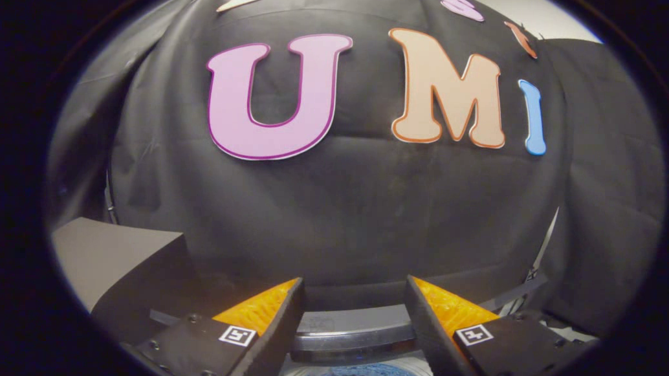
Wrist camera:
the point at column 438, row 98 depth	35 cm.
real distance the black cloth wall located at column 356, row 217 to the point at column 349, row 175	10 cm.
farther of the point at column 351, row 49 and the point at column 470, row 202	The point at column 470, row 202.
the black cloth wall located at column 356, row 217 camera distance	41 cm.
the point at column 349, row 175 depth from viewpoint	39 cm.
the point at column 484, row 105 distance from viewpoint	37 cm.
